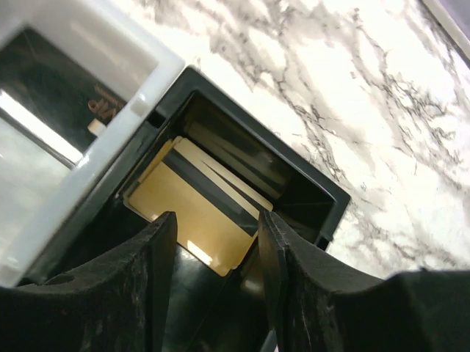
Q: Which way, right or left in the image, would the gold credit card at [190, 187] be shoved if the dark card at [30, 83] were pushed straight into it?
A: Right.
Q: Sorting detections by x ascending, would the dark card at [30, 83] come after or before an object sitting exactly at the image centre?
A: Before.
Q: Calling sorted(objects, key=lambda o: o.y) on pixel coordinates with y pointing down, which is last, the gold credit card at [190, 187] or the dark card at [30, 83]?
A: The gold credit card.
